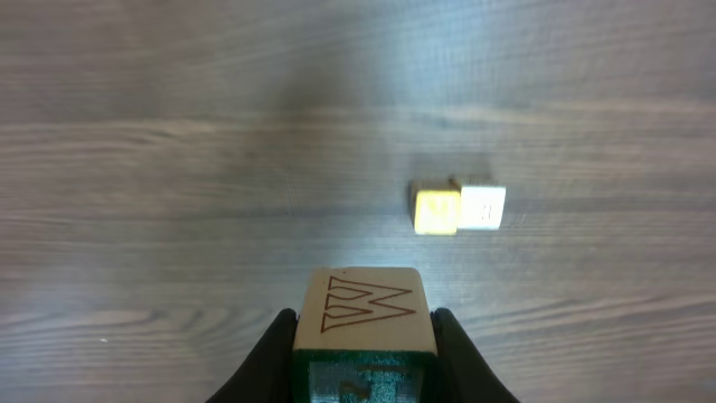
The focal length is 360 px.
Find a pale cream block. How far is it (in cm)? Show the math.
Location: (364, 312)
Edges: (303, 307), (429, 311)
Apparent size = √((429 − 303)² + (311 − 307)²) = 126 px
Physical size ≈ 3.0 cm
Distance from the camera = focal length × physical size / apparent size = 360 × 3.0 / 126 = 8.6 cm
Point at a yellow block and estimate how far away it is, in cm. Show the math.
Location: (439, 202)
Edges: (415, 212), (459, 212)
Apparent size = 459 − 415 = 44 px
Physical size ≈ 3.0 cm
Distance from the camera = focal length × physical size / apparent size = 360 × 3.0 / 44 = 24.5 cm
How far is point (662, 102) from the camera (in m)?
0.251
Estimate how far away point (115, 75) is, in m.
0.249
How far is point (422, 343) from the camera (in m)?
0.076
